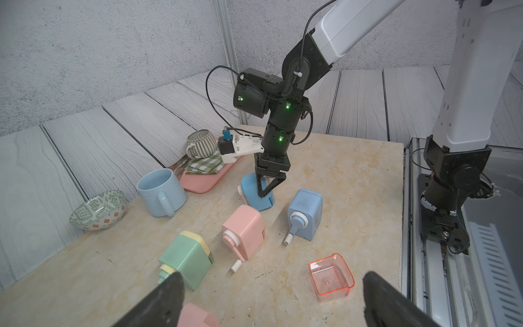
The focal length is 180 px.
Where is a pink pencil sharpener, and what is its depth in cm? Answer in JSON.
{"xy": [244, 229], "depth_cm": 32.0}
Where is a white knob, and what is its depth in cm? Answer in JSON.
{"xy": [237, 265], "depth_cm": 32.7}
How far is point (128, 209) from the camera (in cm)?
50.6
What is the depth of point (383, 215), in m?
0.400
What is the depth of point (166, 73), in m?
0.598
